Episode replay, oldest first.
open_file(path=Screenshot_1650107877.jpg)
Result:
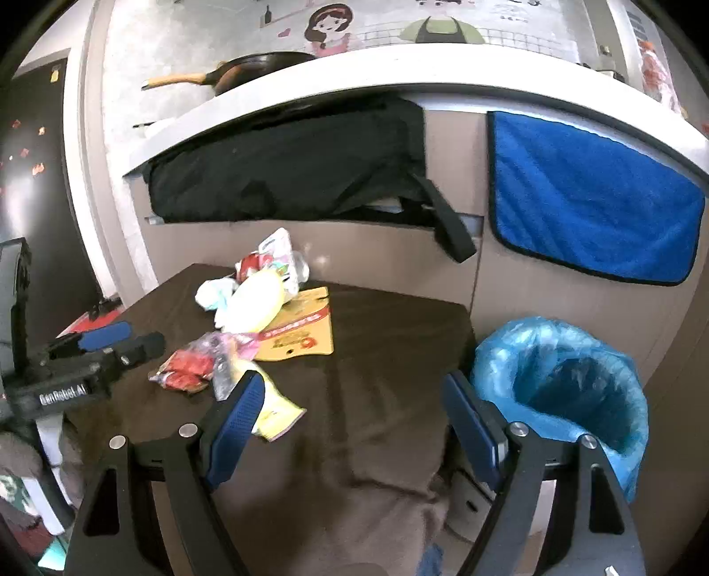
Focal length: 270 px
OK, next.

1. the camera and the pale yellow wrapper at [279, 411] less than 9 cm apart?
no
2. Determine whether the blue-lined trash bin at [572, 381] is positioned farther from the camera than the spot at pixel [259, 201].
no
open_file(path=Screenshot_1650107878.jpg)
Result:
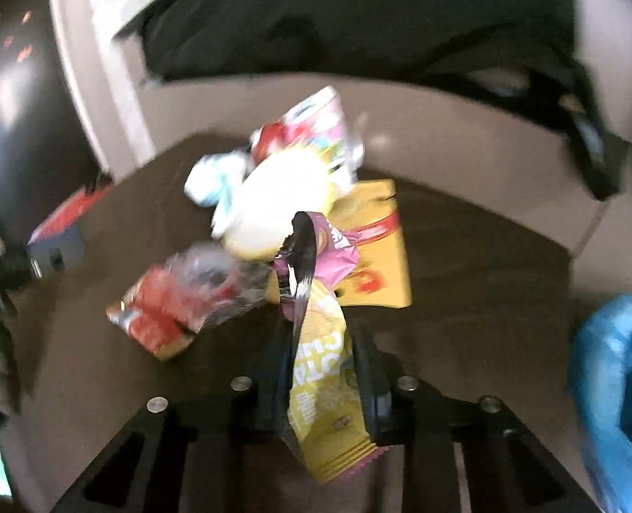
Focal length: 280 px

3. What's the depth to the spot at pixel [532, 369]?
13.4 cm
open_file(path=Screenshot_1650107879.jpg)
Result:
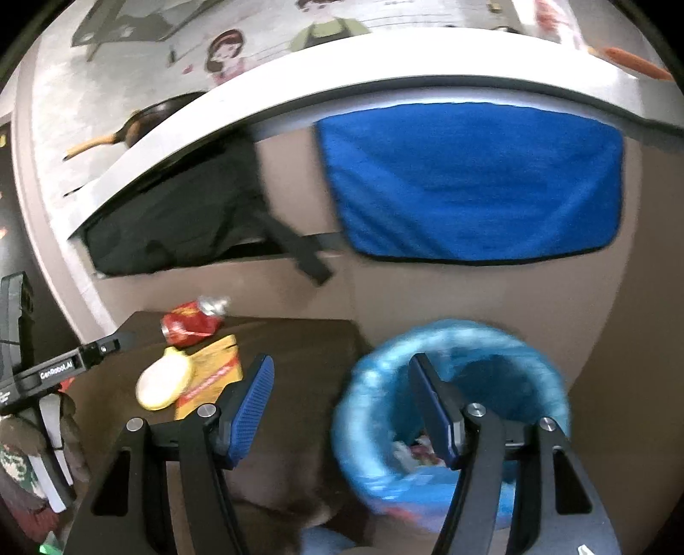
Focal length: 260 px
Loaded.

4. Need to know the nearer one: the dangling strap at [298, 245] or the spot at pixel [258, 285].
the dangling strap at [298, 245]
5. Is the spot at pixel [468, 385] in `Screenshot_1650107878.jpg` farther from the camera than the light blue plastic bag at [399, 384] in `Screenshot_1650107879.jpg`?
no
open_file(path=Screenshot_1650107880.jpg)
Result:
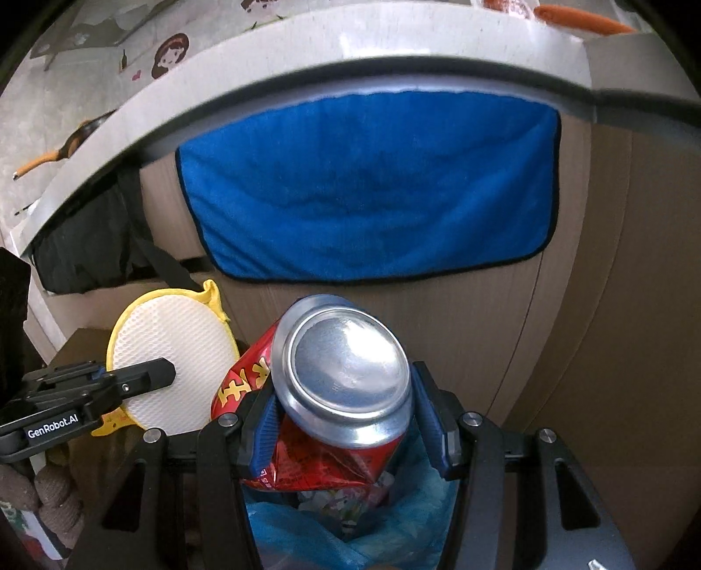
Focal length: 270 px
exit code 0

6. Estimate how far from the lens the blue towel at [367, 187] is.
20.4 cm
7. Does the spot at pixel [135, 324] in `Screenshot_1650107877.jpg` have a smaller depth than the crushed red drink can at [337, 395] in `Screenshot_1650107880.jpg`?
no
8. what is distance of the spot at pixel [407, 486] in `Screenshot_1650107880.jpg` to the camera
17.3 cm
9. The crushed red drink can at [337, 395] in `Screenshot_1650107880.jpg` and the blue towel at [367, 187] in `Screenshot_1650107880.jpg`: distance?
17.0 cm
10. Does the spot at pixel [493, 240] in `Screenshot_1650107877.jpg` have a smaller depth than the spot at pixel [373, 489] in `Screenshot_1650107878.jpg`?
no
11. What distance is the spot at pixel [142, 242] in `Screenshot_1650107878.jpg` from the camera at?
25.0 cm
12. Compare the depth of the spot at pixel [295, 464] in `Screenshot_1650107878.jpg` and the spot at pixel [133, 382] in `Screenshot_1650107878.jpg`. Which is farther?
the spot at pixel [133, 382] in `Screenshot_1650107878.jpg`
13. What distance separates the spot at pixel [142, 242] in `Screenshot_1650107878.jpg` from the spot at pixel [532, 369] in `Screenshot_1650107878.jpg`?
35.3 cm
